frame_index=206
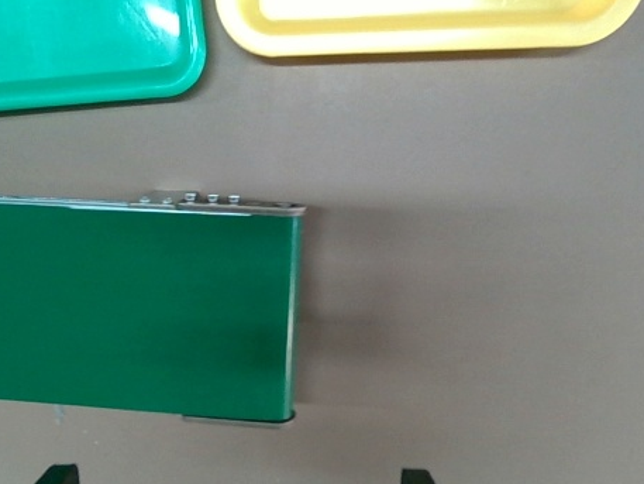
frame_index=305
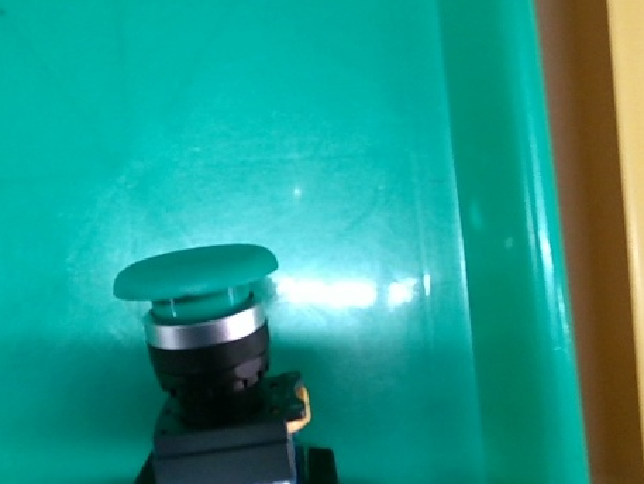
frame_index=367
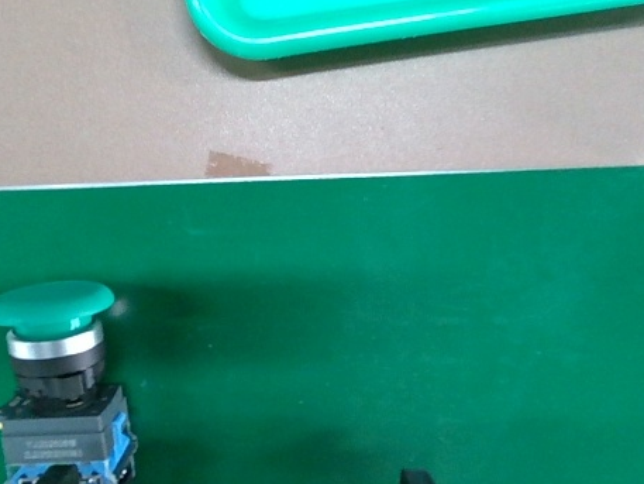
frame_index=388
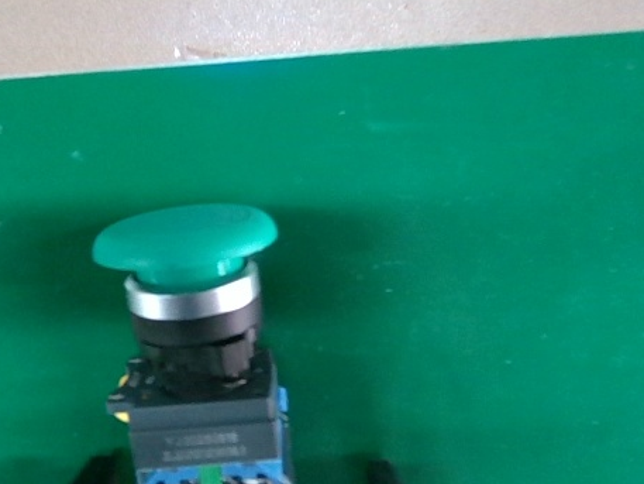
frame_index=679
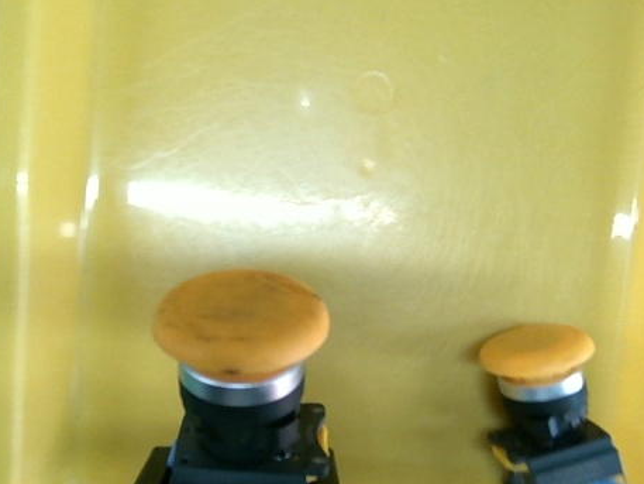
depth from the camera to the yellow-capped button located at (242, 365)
11.3 centimeters
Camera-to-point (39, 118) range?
18.1 centimeters
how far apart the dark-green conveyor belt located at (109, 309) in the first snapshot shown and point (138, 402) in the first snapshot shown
7.3 centimeters
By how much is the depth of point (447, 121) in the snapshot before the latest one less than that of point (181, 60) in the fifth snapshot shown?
7.7 centimeters
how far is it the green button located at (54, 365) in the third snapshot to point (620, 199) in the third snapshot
19.4 centimeters
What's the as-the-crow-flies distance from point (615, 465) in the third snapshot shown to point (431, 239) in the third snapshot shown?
11.1 centimeters
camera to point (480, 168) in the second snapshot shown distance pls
17.8 centimeters
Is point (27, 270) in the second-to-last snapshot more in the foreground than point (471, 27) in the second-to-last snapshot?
Yes
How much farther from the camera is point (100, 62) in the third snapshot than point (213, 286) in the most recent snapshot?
11.0 centimeters
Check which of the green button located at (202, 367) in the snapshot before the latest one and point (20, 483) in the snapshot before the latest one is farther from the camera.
Point (20, 483) in the snapshot before the latest one
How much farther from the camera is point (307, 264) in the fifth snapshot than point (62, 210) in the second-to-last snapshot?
8.9 centimeters
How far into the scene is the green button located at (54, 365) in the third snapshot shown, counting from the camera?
15.2 centimeters
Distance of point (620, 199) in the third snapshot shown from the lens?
19.7 centimeters
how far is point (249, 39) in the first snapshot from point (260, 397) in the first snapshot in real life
24.3 centimeters
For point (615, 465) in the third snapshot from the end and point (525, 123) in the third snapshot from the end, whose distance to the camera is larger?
Point (525, 123) in the third snapshot from the end
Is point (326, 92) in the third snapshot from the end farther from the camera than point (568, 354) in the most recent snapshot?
Yes
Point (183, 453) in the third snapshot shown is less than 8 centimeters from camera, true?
No
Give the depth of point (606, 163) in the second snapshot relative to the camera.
18.3 centimeters
